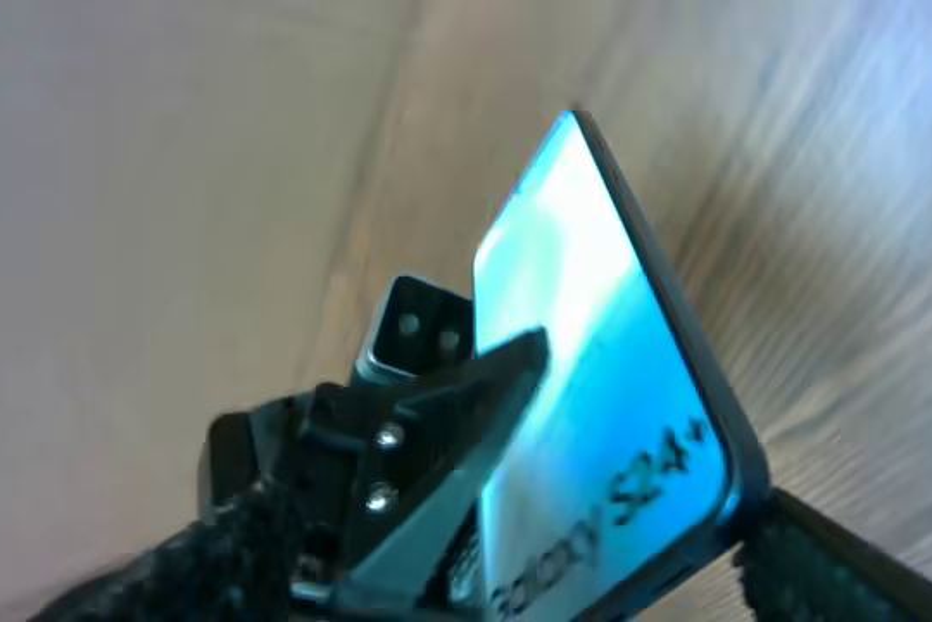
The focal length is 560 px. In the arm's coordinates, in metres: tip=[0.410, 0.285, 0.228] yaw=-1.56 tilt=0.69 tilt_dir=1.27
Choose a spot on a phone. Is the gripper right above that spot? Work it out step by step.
Phone: at (589, 329)
Going straight down, the gripper lands at: (598, 465)
Error right in the picture ≈ -0.017 m
Error up in the picture ≈ 0.021 m
Picture right, in the arm's axes = (cos(yaw), sin(yaw)) = (cos(-1.56), sin(-1.56)) = (0.011, -1.000)
Picture up, in the arm's axes = (-sin(yaw), cos(yaw)) = (1.000, 0.011)
Move = error right * picture right + error up * picture up = -0.017 * (0.011, -1.000) + 0.021 * (1.000, 0.011) = (0.021, 0.017) m
Goal = tip + move = (0.410, 0.285) + (0.021, 0.017) = (0.431, 0.302) m
Length of the move = sqrt(0.021^2 + 0.017^2) = 0.027 m
Lined up (within 0.02 m)? 0.027 >= 0.02, so no
